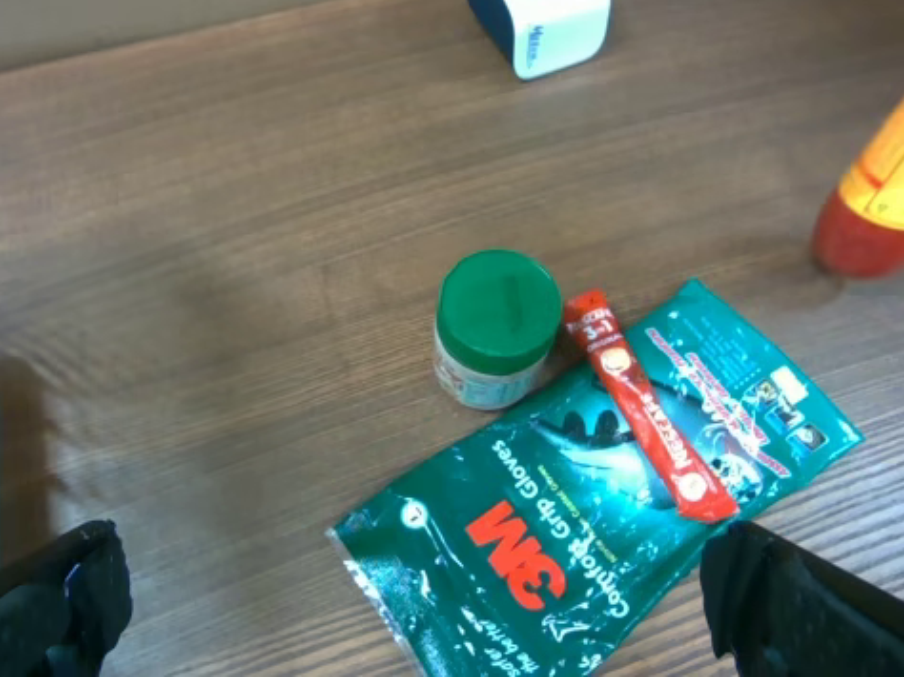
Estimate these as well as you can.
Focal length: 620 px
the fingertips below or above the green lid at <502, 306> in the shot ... below
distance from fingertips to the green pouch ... 258 mm
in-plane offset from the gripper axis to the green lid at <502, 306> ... 41 mm to the right, 58 mm down
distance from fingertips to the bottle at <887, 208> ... 387 mm
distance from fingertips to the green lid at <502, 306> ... 240 mm
